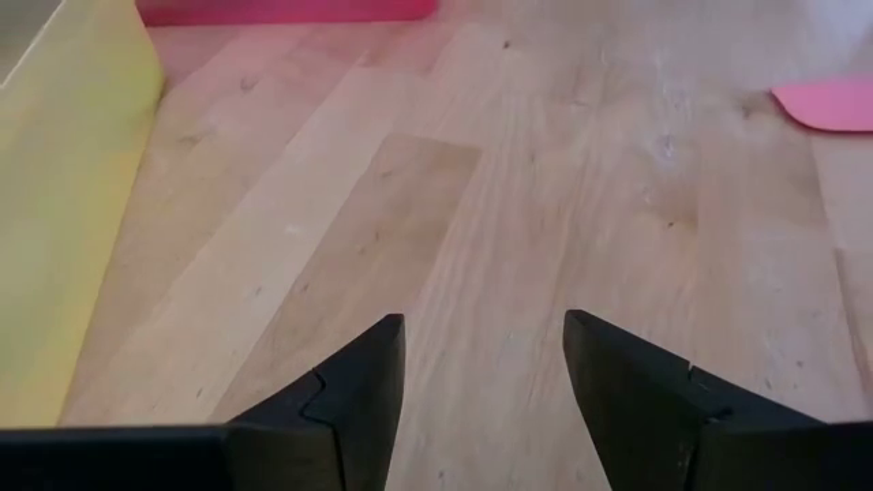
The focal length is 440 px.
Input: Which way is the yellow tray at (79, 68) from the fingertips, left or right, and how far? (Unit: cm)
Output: left: 16.0 centimeters
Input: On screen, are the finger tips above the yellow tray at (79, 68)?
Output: no
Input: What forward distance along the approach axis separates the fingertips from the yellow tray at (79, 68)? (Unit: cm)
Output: approximately 9.9 centimeters
